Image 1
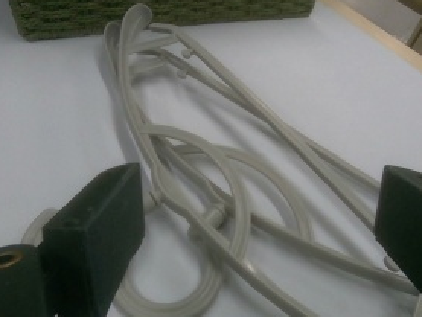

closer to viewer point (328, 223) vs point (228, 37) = point (328, 223)
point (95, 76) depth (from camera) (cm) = 30.9
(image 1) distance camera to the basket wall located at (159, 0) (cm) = 36.7
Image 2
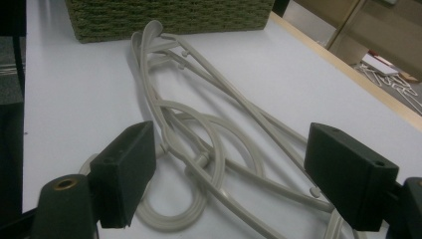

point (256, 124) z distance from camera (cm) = 27.7
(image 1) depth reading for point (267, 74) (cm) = 35.4
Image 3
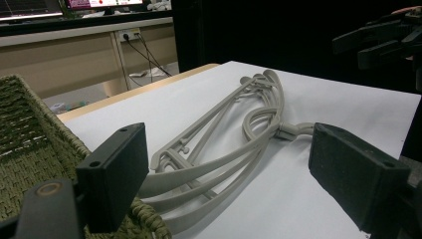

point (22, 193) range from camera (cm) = 26.6
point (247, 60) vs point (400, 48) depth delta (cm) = 107.3
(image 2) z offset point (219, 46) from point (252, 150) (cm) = 16.0
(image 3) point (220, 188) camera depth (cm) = 26.4
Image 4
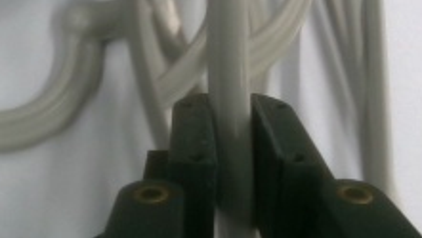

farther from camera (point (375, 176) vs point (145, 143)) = point (375, 176)
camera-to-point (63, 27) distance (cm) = 13.2
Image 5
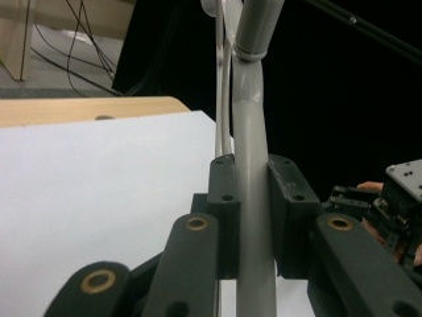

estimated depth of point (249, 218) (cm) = 9.3
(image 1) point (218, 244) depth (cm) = 19.4
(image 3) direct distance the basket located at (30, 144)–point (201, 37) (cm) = 123.1
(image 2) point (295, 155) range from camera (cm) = 24.0
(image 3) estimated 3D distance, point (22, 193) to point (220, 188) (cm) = 24.6
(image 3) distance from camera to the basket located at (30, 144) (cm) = 34.1
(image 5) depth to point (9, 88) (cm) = 139.1
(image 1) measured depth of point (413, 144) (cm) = 30.2
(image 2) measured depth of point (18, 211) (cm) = 17.3
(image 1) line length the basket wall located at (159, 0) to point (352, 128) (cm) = 24.7
